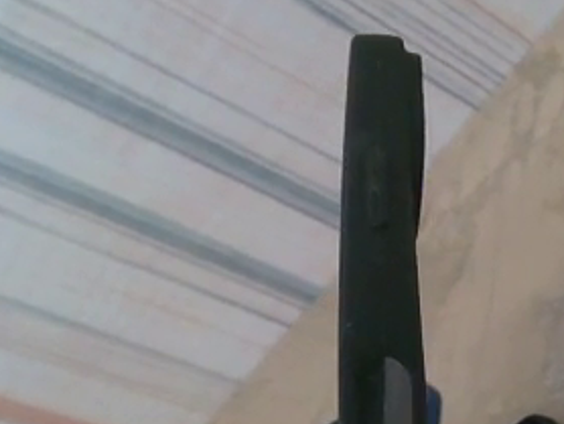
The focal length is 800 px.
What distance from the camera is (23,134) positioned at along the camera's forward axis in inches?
22.08

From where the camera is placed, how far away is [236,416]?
707 mm

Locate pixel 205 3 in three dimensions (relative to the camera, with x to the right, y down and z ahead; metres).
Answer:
(-0.043, -0.121, 0.499)

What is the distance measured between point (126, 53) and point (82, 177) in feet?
0.341

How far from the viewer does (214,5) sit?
500 millimetres

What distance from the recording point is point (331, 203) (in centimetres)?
59.0

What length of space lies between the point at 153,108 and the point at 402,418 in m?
0.480

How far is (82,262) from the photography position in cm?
63.3

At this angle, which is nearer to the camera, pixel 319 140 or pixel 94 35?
pixel 94 35

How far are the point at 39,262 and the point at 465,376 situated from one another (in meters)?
0.354

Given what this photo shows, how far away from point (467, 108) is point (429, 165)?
50 mm

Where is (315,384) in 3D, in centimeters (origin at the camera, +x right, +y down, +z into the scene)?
(2.5, 12.8, 58.9)

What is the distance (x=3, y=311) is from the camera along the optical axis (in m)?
0.668

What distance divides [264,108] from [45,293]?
0.245 metres

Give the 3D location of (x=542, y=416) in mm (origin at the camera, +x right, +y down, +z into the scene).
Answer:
(118, 92, 344)

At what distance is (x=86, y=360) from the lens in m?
0.704

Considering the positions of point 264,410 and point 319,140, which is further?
point 264,410

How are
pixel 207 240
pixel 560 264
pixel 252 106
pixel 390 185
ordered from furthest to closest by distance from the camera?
pixel 207 240 > pixel 252 106 > pixel 560 264 > pixel 390 185

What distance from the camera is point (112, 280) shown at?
2.118 feet

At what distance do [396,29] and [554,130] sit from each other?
121 millimetres

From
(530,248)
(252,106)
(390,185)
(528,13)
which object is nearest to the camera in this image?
(390,185)

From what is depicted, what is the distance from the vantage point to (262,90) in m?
0.536
